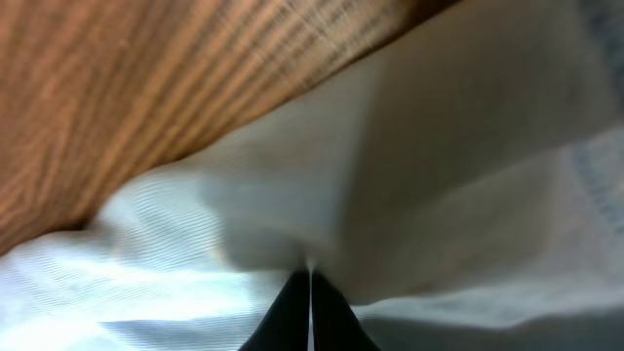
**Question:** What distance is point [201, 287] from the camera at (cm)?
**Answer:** 11.6

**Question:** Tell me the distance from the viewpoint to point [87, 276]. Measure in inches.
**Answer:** 5.1

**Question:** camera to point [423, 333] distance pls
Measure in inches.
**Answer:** 4.0

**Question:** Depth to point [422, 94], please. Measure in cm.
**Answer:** 6.5

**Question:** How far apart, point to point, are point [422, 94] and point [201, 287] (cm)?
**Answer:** 10.0

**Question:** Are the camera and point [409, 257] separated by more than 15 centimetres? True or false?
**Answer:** False.

